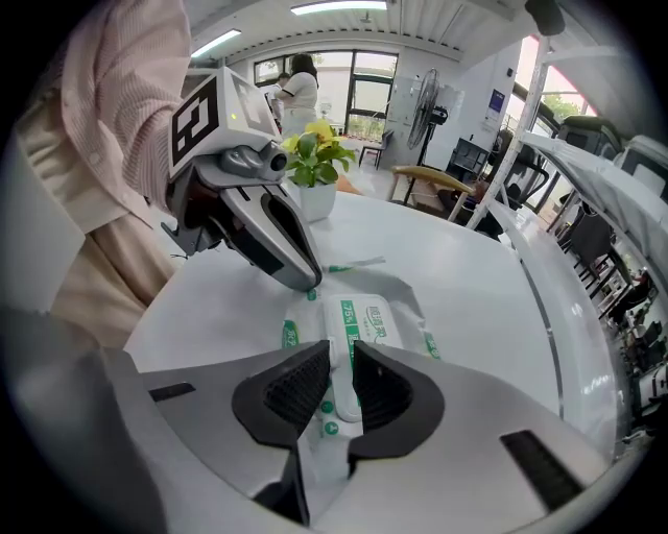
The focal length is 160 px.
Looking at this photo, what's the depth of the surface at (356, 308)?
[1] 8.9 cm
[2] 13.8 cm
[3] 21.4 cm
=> 2
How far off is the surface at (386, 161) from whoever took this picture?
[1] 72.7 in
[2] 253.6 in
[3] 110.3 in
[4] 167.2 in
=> 3
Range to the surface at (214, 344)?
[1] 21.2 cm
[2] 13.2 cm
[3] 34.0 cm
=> 2
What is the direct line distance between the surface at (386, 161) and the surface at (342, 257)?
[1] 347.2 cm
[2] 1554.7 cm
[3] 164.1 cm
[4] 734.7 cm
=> 1
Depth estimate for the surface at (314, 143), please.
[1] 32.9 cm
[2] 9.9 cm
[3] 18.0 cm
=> 3
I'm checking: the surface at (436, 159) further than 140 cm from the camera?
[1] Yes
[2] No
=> 1
